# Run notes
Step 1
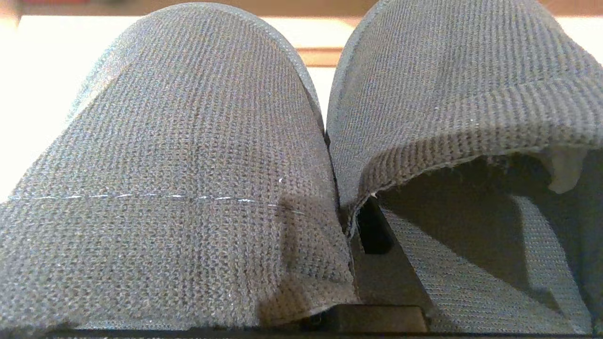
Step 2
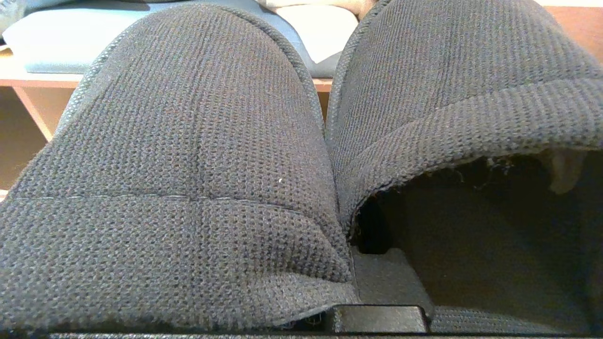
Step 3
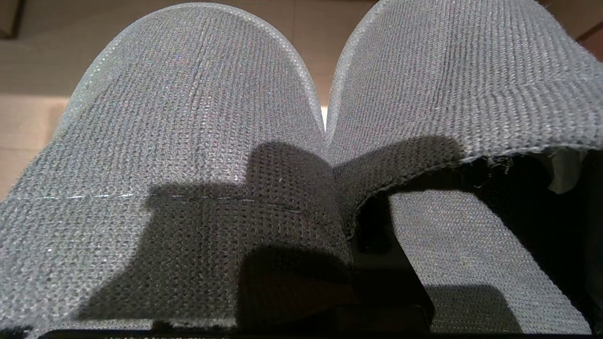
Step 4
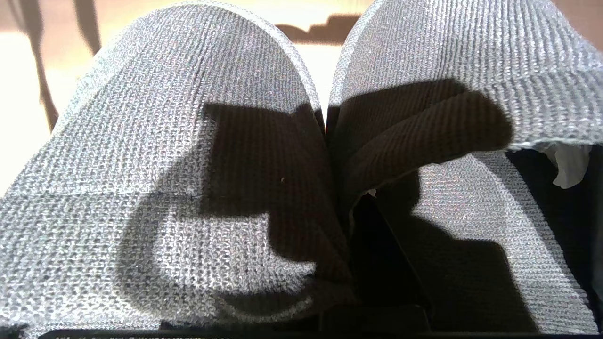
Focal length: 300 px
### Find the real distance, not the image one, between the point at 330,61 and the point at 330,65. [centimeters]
0.6 centimetres

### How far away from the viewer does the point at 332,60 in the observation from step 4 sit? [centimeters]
41.4 centimetres

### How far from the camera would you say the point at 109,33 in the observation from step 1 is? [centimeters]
62.0 centimetres

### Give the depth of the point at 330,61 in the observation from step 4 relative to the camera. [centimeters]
41.5 centimetres

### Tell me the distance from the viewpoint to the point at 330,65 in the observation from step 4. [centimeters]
41.6 centimetres

